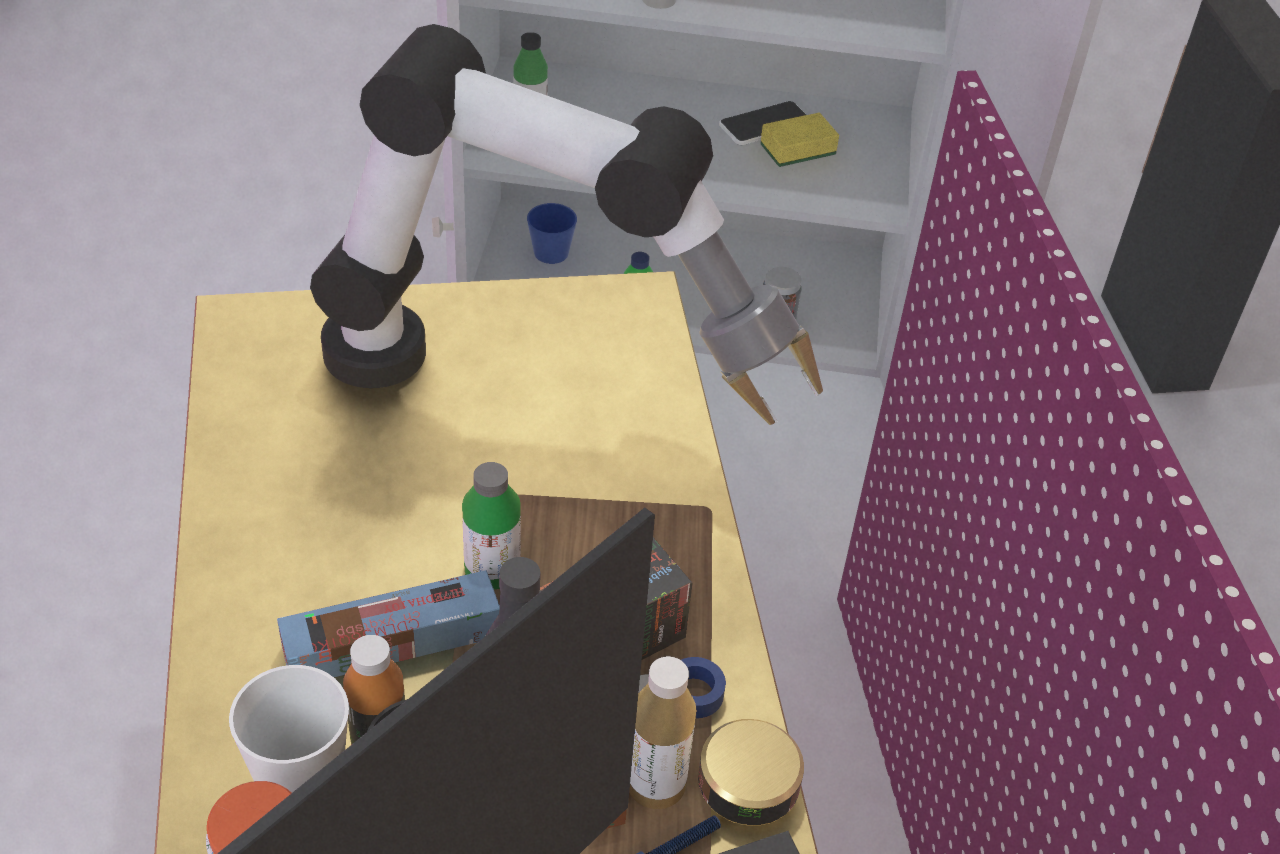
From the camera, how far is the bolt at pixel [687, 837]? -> approximately 1.27 meters
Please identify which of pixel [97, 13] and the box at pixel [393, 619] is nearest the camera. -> the box at pixel [393, 619]
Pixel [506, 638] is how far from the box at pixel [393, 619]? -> approximately 0.55 meters
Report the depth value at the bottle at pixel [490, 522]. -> approximately 1.39 meters
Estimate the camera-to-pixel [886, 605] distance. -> approximately 2.05 meters
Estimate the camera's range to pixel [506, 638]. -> approximately 0.85 meters
